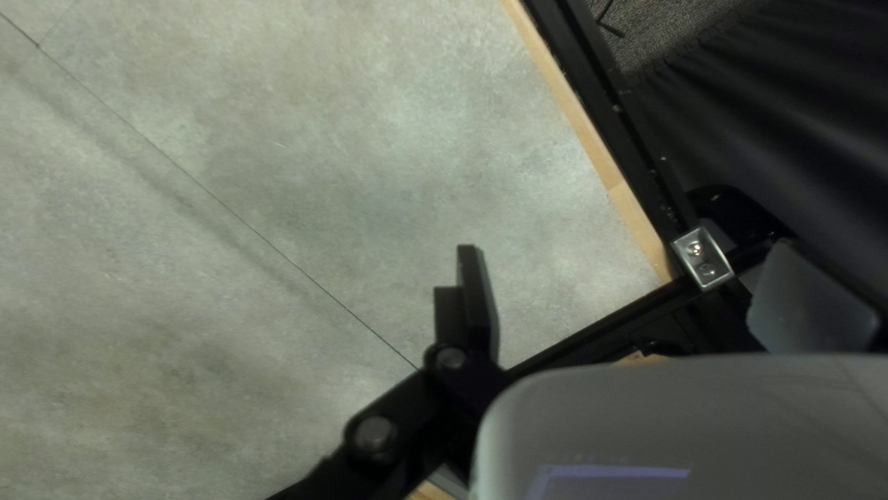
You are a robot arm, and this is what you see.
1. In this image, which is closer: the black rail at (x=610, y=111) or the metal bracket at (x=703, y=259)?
The black rail.
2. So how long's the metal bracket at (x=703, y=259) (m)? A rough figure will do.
Around 0.03 m.
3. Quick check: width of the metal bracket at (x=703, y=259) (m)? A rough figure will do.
Around 0.02 m.
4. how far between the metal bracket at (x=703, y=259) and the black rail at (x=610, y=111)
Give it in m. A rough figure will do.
Around 0.11 m.
